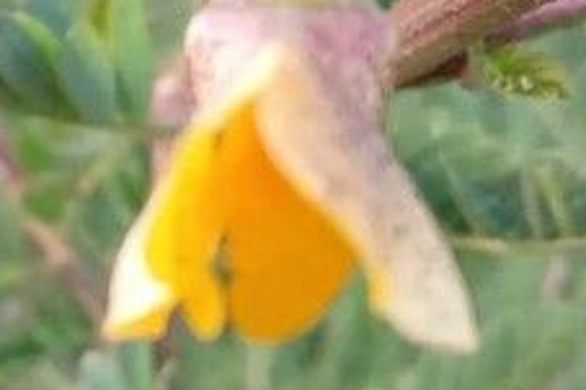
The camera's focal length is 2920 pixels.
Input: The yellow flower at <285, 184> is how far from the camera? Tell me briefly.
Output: The yellow flower at <285, 184> lies at roughly 13.2 cm from the camera.
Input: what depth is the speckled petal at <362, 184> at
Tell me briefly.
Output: The distance between the lens and the speckled petal at <362, 184> is 12.5 cm.
